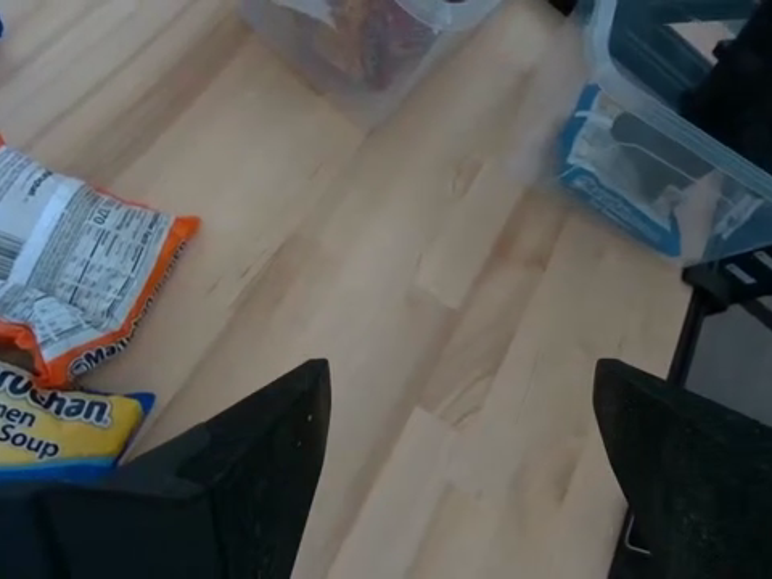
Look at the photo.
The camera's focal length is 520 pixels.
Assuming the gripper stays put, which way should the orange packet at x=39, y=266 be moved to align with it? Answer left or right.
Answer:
right
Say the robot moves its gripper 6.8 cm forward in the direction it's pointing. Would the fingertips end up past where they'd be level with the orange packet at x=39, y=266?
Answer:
no
